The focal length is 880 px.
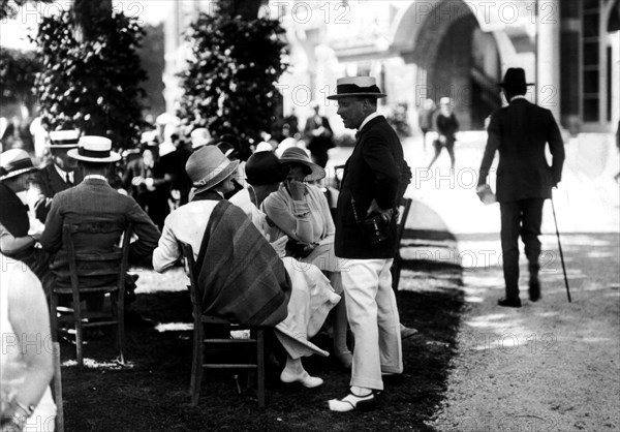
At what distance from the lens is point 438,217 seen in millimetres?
14930

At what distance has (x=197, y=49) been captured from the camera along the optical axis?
10.6m

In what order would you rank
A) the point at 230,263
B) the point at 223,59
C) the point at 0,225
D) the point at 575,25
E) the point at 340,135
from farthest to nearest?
the point at 340,135 → the point at 575,25 → the point at 223,59 → the point at 0,225 → the point at 230,263

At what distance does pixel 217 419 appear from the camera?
16.6 feet

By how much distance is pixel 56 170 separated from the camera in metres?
7.84

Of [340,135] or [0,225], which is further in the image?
[340,135]

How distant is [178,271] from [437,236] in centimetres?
423

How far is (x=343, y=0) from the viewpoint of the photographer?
30.0 m

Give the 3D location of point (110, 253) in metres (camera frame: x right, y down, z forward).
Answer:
(-1.44, 0.27, 6.33)

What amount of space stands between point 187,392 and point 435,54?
2387cm

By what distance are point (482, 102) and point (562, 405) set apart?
23.2 metres

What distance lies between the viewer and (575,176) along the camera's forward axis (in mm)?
19891

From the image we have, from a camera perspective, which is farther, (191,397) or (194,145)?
(194,145)

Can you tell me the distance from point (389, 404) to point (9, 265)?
11.2ft

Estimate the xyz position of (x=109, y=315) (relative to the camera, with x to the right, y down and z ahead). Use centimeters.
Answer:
(-152, 75, 662)

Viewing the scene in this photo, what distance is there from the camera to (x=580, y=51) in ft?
76.0

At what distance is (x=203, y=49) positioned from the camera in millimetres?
10562

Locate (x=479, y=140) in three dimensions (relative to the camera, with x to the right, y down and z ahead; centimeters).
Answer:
(505, -226, 2611)

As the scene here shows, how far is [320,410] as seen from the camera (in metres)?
5.23

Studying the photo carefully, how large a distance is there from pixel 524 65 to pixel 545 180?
55.5 feet

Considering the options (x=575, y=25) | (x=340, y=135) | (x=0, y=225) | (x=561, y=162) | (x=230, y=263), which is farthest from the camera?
(x=340, y=135)

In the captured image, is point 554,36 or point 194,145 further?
point 554,36

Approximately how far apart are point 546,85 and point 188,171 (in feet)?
63.6
